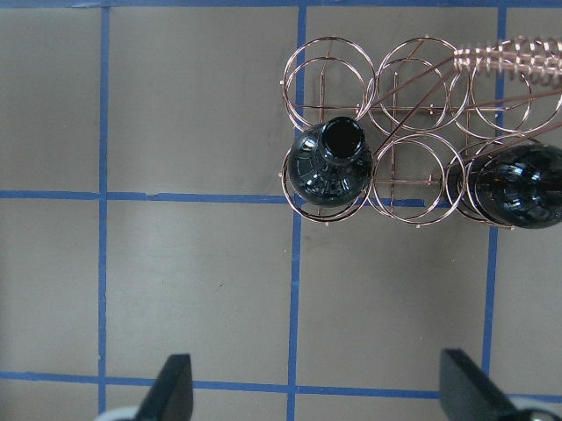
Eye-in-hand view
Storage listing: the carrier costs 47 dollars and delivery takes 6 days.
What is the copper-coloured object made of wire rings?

A wire bottle holder

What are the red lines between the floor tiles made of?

The lines are blue, not red; their material isn't clear.

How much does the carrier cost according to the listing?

The carrier costs 47 dollars.

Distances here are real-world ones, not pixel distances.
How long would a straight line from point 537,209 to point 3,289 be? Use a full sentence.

Between point 537,209 and point 3,289, the distance is 60.7 cm.

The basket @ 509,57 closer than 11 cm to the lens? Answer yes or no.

no

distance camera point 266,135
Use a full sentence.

In camera coordinates, point 266,135 has a depth of 49.5 cm.

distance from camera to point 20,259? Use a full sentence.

Judging by eye, point 20,259 is 51.8 cm from the camera.

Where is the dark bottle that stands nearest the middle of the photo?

It is in one of the round slots of the copper-coloured wire rack.

